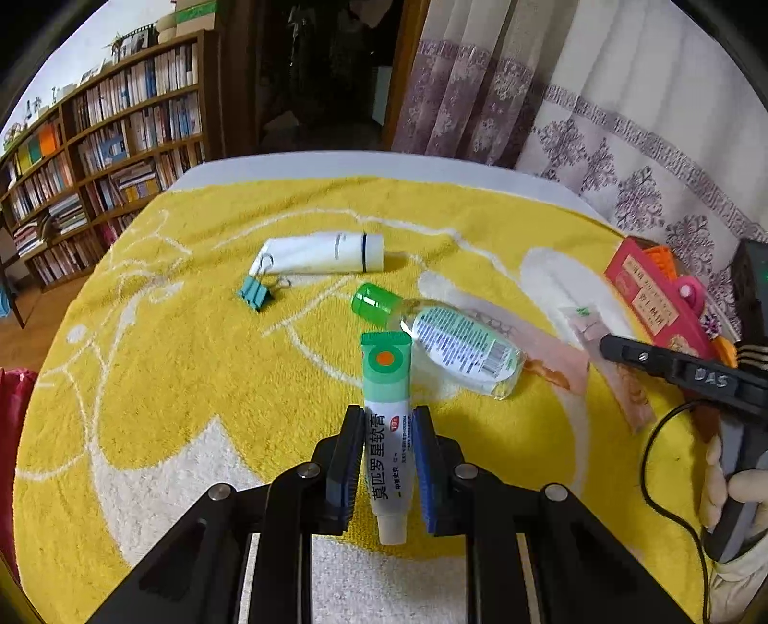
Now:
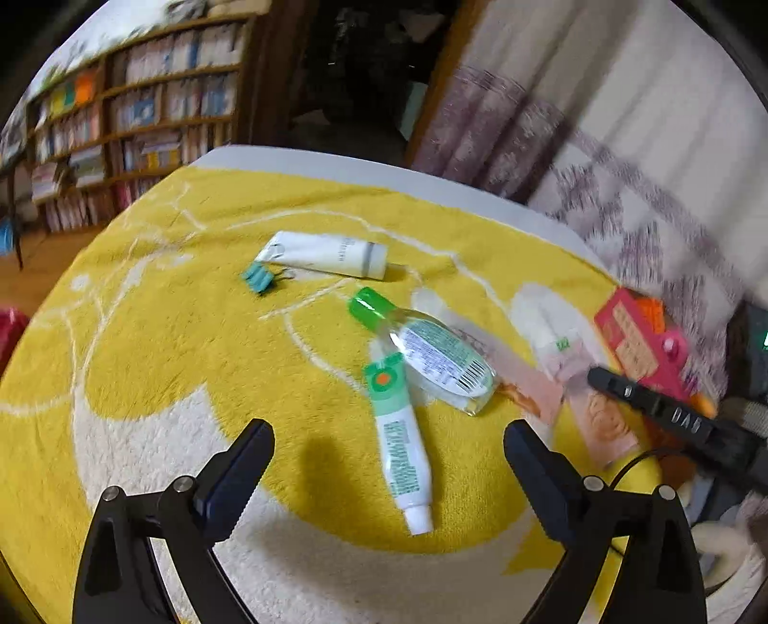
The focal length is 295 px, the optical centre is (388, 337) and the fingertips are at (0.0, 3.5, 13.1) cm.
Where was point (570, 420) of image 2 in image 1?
[602, 385]
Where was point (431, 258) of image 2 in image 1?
[429, 240]
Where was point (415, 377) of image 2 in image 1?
[435, 370]
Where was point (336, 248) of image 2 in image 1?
[329, 247]
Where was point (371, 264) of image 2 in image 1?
[368, 256]
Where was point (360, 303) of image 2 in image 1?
[363, 300]
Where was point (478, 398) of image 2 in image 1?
[505, 381]
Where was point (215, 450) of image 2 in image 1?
[240, 482]
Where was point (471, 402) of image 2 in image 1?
[499, 386]
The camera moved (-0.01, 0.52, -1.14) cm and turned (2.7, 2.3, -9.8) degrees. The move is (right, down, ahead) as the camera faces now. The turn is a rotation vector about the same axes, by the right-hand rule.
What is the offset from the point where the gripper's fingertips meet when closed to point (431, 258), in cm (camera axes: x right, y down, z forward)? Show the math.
Match in image 1: (429, 240)
Lens distortion: small
Corrected for the turn = (429, 240) rotated by (-2.7, -2.3, 9.8) degrees = (431, 263)
Disparity in y = 263 - 258 = 5 px, too small to triangulate
Estimated depth ~ 26.9 cm
Right of the camera ~ 4.0 cm
Down from the camera ~ -7.4 cm
Offset = (right, down, depth) - fingertips = (4.0, -7.4, 26.9) - (0.0, 3.5, 13.1) = (4.0, -10.9, 13.8) cm
Between the fingers? no
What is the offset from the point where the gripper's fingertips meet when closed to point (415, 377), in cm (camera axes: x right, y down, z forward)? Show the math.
Match in image 1: (435, 370)
Lens distortion: small
Corrected for the turn = (435, 370) rotated by (-2.7, -2.3, 9.8) degrees = (416, 390)
Disparity in y = 390 - 377 = 13 px
Pixels from centre = 390 - 337 = 53 px
Depth = (focal length * move down - pixels from centre * move ahead) / disparity = (295 * 0.52 - 53 * (-1.14)) / 13 = (153.4 - (-60.42)) / 13 = 213.82 / 13 = 16.4 cm
Right of the camera = (x - centre x) * depth / focal length = (415 - 388) * 16.4 / 295 = 1.5 cm
Down from the camera = (y - centre y) * depth / focal length = (377 - 337) * 16.4 / 295 = 2.2 cm
Offset = (right, down, depth) - fingertips = (1.5, 2.2, 16.4) - (0.0, 3.5, 13.1) = (1.5, -1.3, 3.3) cm
Between the fingers? no
